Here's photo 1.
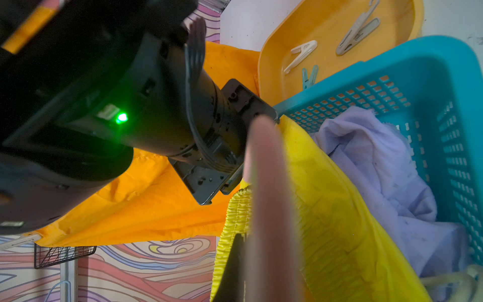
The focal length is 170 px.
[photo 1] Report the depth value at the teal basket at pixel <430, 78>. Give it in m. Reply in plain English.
The camera is 0.147 m from the teal basket at pixel <430, 78>.
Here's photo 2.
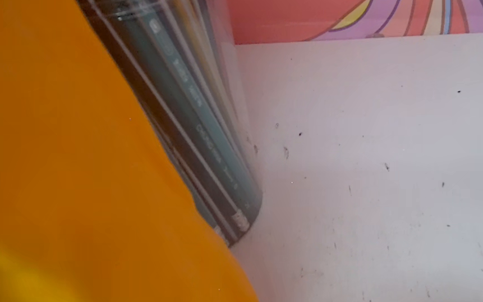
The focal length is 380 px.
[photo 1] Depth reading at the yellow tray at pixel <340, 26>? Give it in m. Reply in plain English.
Somewhere near 0.284 m.
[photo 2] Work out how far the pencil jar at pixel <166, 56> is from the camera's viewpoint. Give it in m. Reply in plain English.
0.161 m or so.
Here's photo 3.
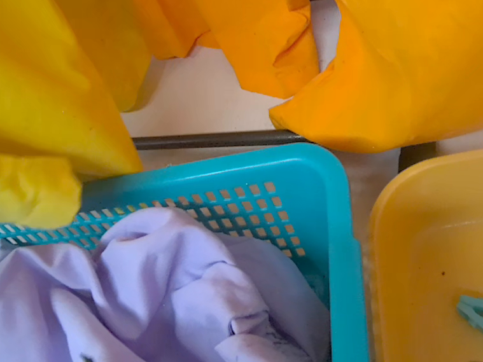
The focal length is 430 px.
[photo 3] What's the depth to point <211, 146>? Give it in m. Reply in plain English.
Estimated at 0.434 m.
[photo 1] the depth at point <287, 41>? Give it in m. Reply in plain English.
Its depth is about 0.356 m.
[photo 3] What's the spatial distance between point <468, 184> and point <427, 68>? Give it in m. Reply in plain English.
Around 0.099 m.
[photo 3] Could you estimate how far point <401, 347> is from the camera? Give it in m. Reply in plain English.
Roughly 0.271 m.
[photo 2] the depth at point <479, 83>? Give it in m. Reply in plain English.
Point <479, 83> sits about 0.294 m away.
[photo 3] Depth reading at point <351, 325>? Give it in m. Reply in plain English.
0.205 m.
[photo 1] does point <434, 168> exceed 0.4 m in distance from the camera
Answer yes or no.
No
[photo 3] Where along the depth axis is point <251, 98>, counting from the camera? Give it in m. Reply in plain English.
Depth: 0.450 m.
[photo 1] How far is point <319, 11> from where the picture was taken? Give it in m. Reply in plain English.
Maybe 0.292 m.
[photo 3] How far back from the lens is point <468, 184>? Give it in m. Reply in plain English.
0.270 m, roughly.
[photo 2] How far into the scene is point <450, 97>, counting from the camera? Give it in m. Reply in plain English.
I'd say 0.289 m.
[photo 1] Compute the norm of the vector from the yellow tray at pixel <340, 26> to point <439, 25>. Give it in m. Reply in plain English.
About 0.127 m, straight-line.
